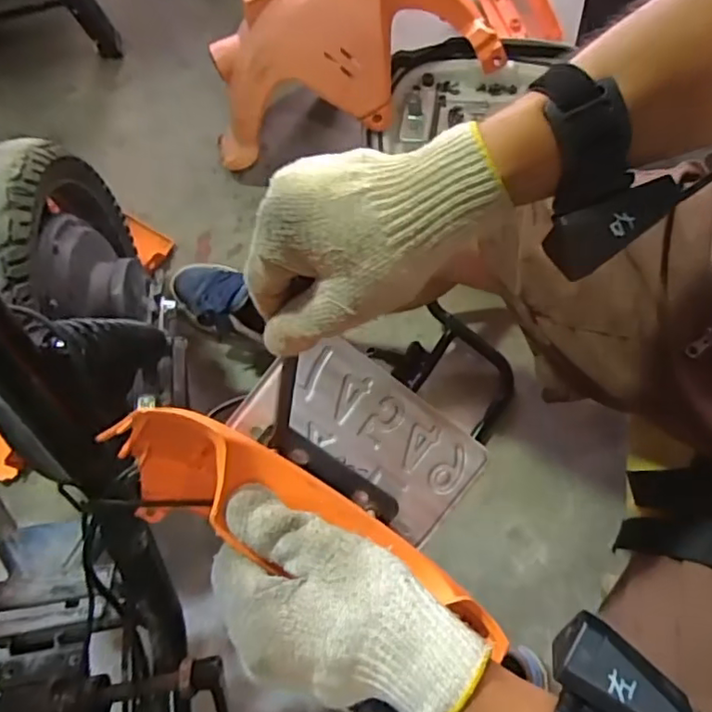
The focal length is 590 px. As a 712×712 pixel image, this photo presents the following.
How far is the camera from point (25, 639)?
0.552 metres

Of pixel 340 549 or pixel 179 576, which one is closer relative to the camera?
pixel 340 549

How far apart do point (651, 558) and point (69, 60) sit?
120.5cm

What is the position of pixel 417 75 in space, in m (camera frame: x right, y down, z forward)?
(0.100, -0.405, 0.865)

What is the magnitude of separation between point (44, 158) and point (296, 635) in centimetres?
54.3

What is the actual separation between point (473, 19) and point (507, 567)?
744 mm

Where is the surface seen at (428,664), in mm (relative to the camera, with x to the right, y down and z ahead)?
(36, 142, 261)

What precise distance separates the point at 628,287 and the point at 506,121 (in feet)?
0.623

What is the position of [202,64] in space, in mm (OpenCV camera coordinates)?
(-228, -462, 1013)

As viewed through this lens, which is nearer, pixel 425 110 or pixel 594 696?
pixel 594 696

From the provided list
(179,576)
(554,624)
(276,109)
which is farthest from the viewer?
(276,109)

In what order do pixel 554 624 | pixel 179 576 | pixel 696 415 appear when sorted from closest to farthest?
pixel 696 415
pixel 554 624
pixel 179 576

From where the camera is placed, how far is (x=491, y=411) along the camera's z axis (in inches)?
30.29

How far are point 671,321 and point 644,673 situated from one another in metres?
0.235

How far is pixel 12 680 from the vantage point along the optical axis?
21.00 inches

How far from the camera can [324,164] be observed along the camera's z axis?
291 millimetres

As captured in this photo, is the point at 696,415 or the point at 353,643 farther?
the point at 696,415

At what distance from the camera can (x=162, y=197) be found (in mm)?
973

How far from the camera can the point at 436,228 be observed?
267 millimetres

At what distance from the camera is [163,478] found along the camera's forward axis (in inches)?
16.78

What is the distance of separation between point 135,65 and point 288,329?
91.8cm

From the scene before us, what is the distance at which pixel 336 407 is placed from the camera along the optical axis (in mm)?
394

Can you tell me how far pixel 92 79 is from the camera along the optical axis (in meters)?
1.093
